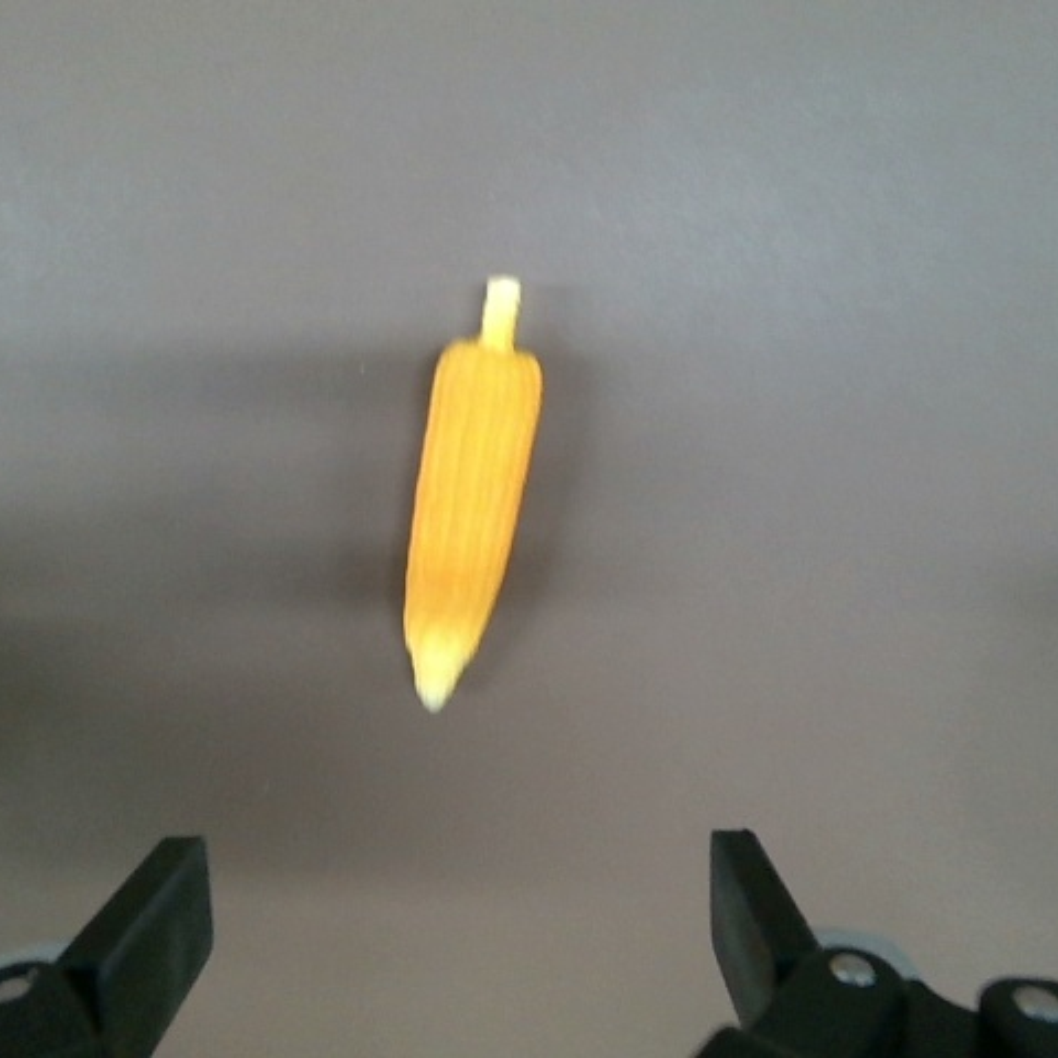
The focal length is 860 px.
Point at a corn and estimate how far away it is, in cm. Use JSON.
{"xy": [486, 395], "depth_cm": 37.2}
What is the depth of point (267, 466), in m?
0.428
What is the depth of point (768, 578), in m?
0.425
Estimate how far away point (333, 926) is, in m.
0.498
